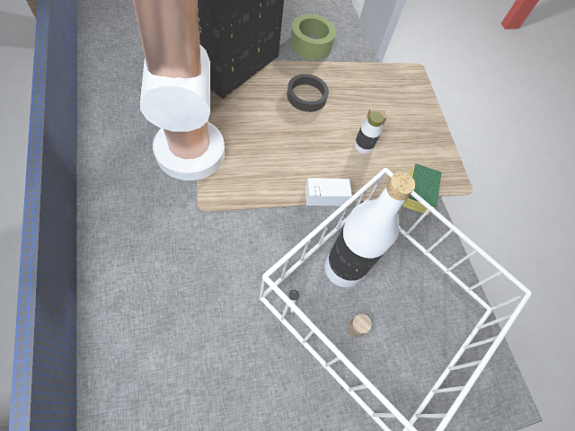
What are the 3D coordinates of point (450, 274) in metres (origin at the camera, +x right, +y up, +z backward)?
(0.315, -0.114, -0.716)

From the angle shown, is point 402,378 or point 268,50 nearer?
point 402,378

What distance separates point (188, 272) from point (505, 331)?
52.4 cm

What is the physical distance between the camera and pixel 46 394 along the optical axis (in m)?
0.493

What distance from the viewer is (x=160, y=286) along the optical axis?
0.664m

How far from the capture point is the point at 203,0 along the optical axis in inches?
26.86

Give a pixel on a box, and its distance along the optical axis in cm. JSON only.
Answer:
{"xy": [327, 191], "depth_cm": 73.5}

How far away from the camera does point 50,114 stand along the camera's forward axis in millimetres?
664

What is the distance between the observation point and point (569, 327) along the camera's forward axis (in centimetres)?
161.8

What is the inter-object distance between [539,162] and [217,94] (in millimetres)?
1965

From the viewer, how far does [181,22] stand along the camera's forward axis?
495 mm

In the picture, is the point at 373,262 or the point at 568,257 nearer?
the point at 373,262

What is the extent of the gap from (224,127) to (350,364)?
549 millimetres

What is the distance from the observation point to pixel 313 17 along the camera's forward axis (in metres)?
0.963

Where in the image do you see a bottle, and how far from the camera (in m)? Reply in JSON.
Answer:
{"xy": [369, 133], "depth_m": 0.781}

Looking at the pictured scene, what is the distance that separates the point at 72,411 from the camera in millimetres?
558

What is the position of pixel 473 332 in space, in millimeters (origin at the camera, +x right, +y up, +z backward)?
(337, -212, -667)

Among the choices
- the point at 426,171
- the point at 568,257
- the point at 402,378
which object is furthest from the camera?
the point at 568,257

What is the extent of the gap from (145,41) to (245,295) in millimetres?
416
